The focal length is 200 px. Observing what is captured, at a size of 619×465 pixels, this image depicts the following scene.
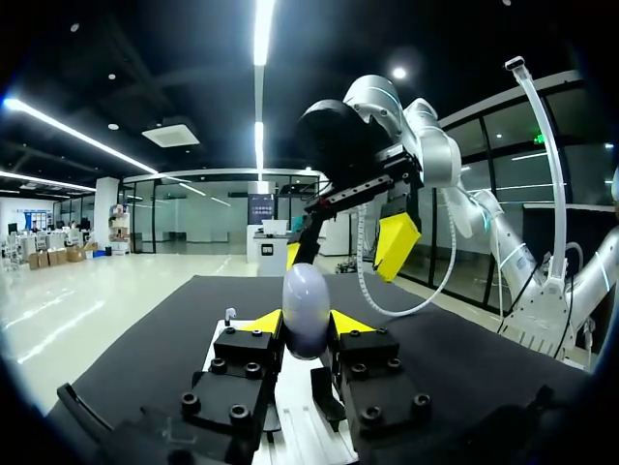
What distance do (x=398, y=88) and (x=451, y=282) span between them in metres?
2.61

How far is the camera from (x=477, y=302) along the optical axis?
167.6 centimetres

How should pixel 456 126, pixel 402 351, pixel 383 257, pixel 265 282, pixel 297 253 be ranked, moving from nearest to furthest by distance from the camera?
pixel 383 257, pixel 297 253, pixel 402 351, pixel 265 282, pixel 456 126

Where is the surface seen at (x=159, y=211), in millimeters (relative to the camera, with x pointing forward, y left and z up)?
(4121, 3940, 620)

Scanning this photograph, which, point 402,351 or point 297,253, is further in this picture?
point 402,351

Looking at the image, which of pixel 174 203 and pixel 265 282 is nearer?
pixel 265 282

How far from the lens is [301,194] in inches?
184.04

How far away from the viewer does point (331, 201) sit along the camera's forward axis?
8.47 inches

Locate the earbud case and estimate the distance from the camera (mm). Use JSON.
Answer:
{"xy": [305, 309], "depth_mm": 107}

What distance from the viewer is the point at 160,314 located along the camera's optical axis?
33.1 centimetres

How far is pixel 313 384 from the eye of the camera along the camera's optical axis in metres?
0.17

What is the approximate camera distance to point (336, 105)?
158 millimetres

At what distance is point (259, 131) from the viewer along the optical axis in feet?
9.21

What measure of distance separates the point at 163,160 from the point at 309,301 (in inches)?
199.65

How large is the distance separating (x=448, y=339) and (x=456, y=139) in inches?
113.10

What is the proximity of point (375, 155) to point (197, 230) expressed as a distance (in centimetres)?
510.9

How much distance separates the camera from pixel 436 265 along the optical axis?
2.53 metres

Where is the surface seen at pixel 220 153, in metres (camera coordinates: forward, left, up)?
(3.746, 1.959, 1.738)
